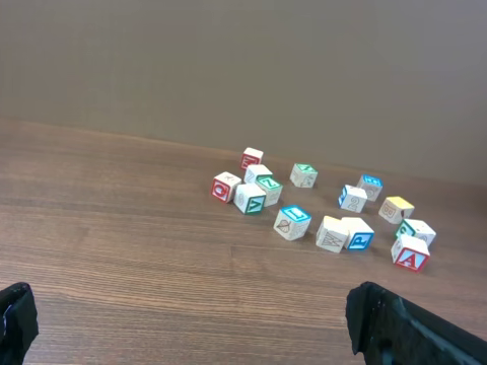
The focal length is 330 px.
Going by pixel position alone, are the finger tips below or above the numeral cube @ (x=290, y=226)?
below

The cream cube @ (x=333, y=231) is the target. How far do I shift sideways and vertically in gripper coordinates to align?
right 16.4cm, then down 15.5cm

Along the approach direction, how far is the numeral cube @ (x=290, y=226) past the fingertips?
about 27.0cm

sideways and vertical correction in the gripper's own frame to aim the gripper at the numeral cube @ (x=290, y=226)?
right 11.4cm, then down 15.4cm

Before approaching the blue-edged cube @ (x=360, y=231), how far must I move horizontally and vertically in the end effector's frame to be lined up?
right 20.1cm, then down 16.0cm

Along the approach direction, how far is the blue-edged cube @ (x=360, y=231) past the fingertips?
about 26.7cm

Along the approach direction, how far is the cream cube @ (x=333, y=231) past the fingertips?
about 26.1cm

